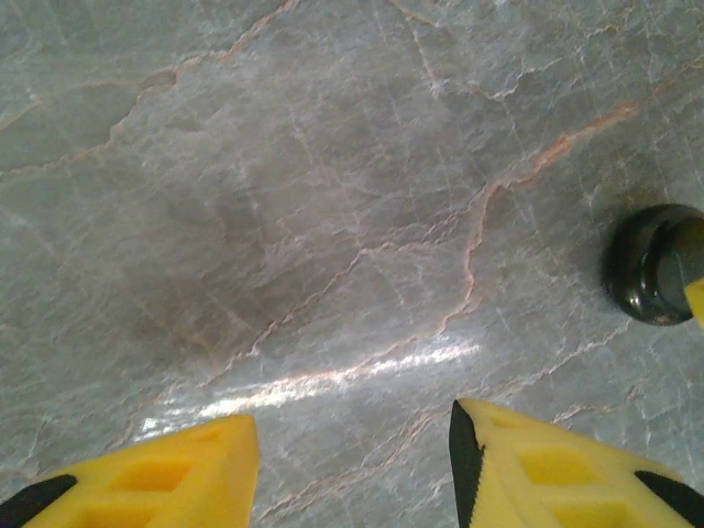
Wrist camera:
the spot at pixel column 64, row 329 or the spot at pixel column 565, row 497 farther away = the spot at pixel column 64, row 329
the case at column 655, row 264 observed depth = 16 cm
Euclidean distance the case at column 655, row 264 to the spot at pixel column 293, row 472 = 15 cm
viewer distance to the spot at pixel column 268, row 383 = 14 cm
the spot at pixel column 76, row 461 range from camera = 13 cm
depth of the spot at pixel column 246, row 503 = 8 cm
